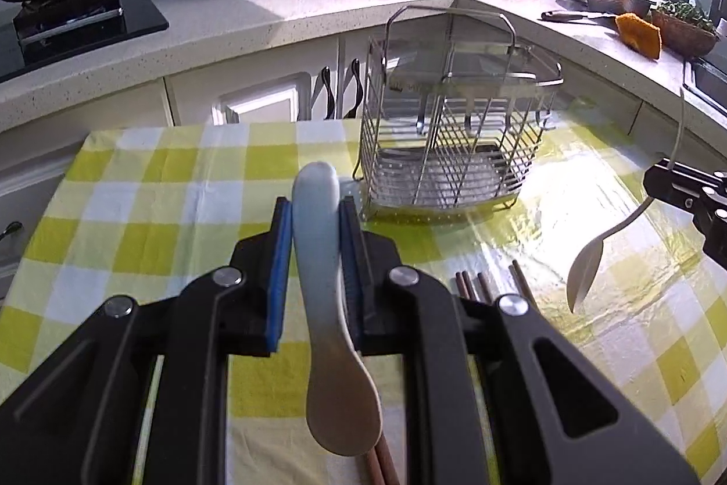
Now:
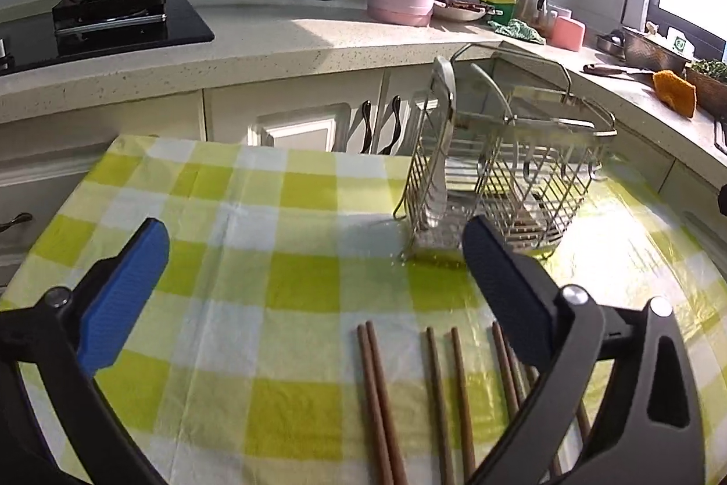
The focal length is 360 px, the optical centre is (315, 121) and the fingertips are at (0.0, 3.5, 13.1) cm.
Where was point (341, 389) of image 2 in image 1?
[313, 348]
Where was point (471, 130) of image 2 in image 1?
[405, 91]
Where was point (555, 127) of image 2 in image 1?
[494, 80]
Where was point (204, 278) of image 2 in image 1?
[180, 256]
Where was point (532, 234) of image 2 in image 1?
[488, 184]
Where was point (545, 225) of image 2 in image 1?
[501, 175]
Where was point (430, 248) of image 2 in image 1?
[388, 206]
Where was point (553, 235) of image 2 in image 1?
[513, 183]
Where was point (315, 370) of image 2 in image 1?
[287, 331]
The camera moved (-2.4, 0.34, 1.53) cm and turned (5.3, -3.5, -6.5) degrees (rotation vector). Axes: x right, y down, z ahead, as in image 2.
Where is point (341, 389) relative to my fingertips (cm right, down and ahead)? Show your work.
In image 1: (313, 348)
Lens distortion: too large to triangulate
Depth ≈ 18.2 cm
Right of the camera ≈ 1.7 cm
Down from the camera ≈ 17.2 cm
From the fingertips = (right, down, depth) - fingertips = (1.7, 17.2, 18.2) - (0.0, 3.5, 13.1) = (1.7, 13.7, 5.1) cm
Would the fingertips close on that exact spot? no
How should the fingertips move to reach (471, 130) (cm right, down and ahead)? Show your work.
In image 1: (405, 91)
Lens distortion: too large to triangulate
Depth ≈ 21.1 cm
Right of the camera ≈ 9.8 cm
Down from the camera ≈ 0.6 cm
From the fingertips = (right, down, depth) - fingertips = (9.8, 0.6, 21.1) - (0.0, 3.5, 13.1) = (9.8, -2.9, 8.0) cm
Would the fingertips close on that exact spot? no
